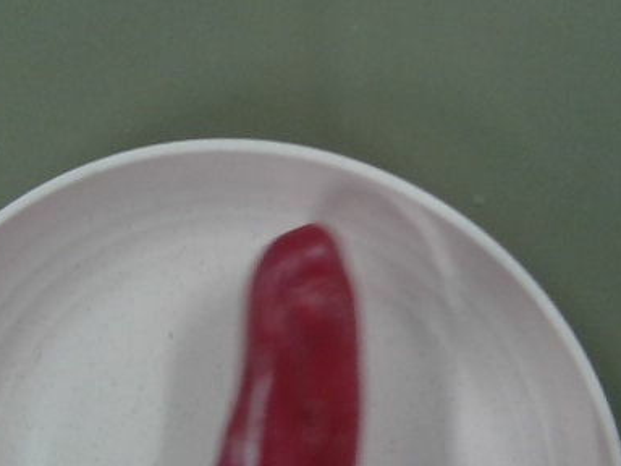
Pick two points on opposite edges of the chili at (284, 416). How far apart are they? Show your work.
Physical size ≈ 3.4 cm
Edge pixels: (231, 416), (359, 417)
Size in pixels = √((359 − 231)² + (417 − 416)²) = 128 px
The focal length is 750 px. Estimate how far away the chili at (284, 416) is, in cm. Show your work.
Depth = focal length × physical size / size in pixels = 750 × 3.4 / 128 = 19.9 cm
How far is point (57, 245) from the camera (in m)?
0.198
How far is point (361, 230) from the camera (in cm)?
19.5
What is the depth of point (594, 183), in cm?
20.3
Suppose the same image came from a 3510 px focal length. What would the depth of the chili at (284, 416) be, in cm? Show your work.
Depth = focal length × physical size / size in pixels = 3510 × 3.4 / 128 = 93.2 cm
